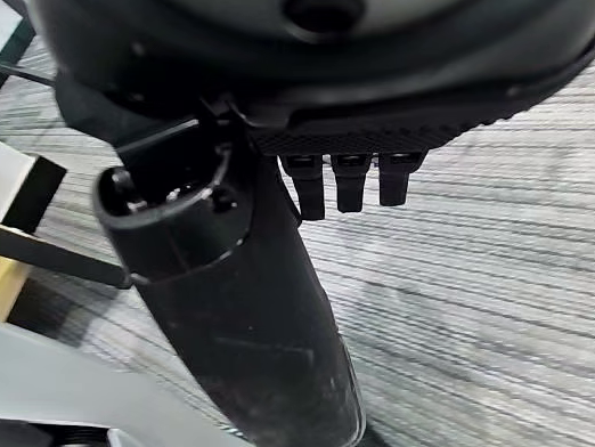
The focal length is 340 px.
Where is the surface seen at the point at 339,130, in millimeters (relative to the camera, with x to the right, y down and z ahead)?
(7, -17, 63)

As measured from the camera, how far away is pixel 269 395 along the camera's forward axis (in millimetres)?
86

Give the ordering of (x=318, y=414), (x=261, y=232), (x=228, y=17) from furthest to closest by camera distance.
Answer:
(x=318, y=414)
(x=261, y=232)
(x=228, y=17)

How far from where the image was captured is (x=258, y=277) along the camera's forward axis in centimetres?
7.1

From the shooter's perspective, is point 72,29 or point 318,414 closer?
point 72,29

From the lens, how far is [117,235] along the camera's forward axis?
6.1 centimetres

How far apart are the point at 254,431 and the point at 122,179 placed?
2.89 inches

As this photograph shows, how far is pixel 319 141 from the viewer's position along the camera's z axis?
6.8 centimetres

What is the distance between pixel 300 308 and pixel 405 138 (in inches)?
1.72

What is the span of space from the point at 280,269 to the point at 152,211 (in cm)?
2.9

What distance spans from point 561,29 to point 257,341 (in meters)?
0.074

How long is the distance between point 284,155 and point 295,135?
0.034 ft

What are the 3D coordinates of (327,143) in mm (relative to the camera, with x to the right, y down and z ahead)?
(6, -16, 69)

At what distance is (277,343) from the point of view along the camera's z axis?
0.079 metres

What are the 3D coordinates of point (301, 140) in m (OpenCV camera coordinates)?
(0.001, -0.016, 0.067)

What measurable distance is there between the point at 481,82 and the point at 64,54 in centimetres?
5.9

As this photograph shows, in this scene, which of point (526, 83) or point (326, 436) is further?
point (326, 436)

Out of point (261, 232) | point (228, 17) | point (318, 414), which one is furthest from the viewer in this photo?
point (318, 414)

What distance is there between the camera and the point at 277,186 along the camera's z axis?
77 mm

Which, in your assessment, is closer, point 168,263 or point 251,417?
point 168,263

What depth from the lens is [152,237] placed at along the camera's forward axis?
0.196 ft

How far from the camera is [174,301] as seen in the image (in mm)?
67

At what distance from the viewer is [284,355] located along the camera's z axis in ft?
0.266
